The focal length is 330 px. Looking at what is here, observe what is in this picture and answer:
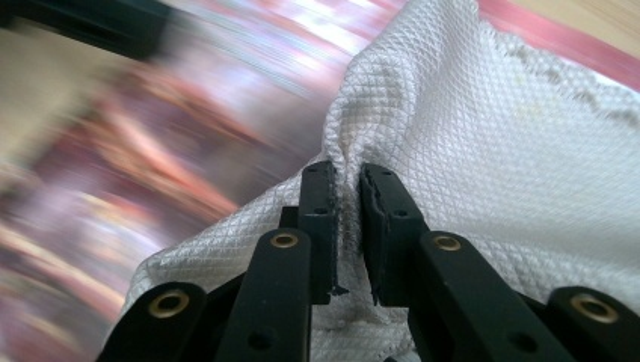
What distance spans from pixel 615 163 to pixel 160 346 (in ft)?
0.451

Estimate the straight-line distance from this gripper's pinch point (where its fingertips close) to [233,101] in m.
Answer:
0.062

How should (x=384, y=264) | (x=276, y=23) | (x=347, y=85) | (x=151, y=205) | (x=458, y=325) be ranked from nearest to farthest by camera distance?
(x=458, y=325) < (x=384, y=264) < (x=347, y=85) < (x=151, y=205) < (x=276, y=23)

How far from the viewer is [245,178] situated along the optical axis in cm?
12.5

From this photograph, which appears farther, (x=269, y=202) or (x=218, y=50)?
(x=218, y=50)

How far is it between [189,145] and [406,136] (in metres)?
0.082

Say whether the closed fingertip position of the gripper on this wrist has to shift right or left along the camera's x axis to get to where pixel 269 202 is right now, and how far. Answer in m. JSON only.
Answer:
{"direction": "left", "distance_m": 0.024}

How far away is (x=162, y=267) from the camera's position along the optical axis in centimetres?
9.2

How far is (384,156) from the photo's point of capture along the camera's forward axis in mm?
97

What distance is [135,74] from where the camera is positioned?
138mm

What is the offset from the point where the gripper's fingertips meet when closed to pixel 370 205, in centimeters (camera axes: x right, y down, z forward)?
(0.4, 0.0, -3.2)

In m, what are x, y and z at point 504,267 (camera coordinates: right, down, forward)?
(0.051, 0.024, 0.089)

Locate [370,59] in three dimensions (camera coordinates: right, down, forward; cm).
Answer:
(1.5, -3.5, 9.5)

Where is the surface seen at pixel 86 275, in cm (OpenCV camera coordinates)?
(-8.2, 3.3, 11.5)

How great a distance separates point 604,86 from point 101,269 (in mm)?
190

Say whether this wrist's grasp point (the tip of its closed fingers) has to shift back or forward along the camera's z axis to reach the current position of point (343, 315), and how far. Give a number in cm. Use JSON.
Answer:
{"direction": "back", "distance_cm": 2.2}

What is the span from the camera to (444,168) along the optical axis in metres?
0.105

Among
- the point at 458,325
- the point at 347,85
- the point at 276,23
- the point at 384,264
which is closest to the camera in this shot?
the point at 458,325

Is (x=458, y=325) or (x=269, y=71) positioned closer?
(x=458, y=325)

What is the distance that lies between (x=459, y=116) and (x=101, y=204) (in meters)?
0.133

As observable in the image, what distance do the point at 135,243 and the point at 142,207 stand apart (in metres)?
0.013

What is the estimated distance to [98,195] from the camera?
123mm

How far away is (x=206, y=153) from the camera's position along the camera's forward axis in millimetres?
127

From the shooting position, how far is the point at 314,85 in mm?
136

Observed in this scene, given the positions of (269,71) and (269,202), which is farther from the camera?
(269,71)

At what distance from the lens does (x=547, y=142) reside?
110 millimetres
